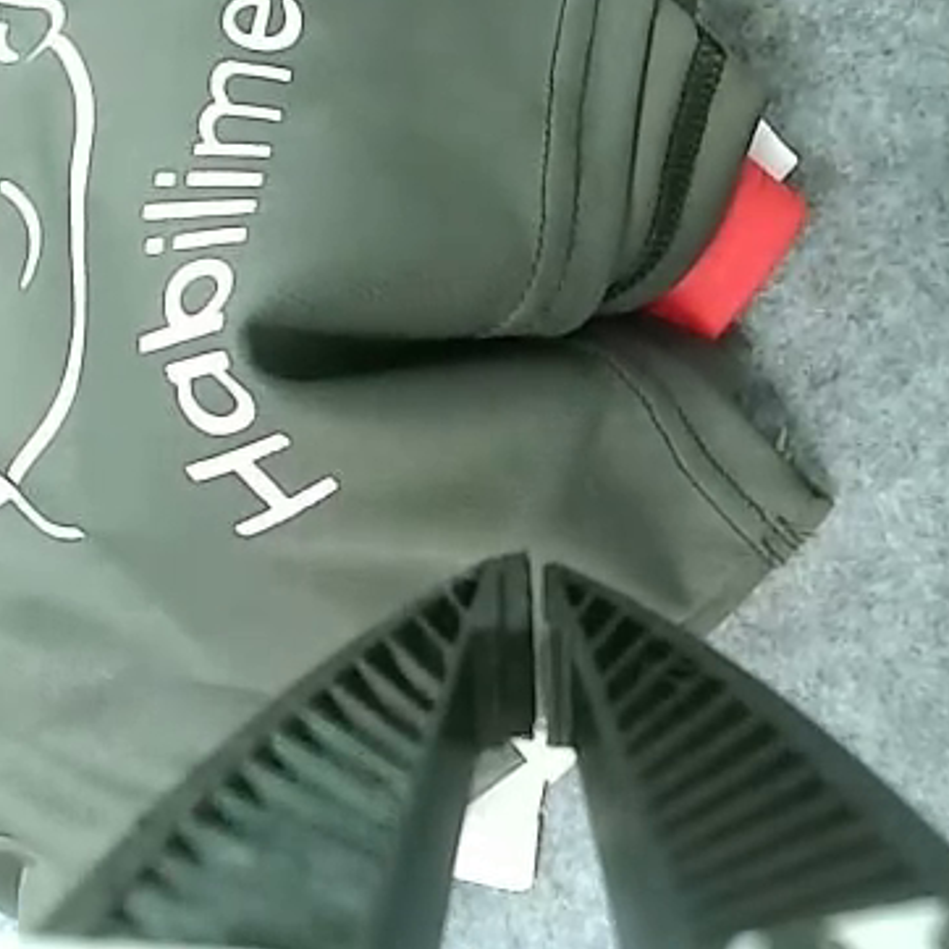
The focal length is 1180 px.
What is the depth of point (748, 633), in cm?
27.3
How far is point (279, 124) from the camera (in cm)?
19.9
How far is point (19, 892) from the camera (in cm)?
27.9
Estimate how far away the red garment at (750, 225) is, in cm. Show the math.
True size ≈ 4.6 cm
Endpoints: (688, 330), (793, 155)
Apparent size = √((793 − 688)² + (330 − 155)²) = 204 px
Distance = focal length × true size ÷ apparent size = 1180 × 4.6 ÷ 204 = 26.6 cm
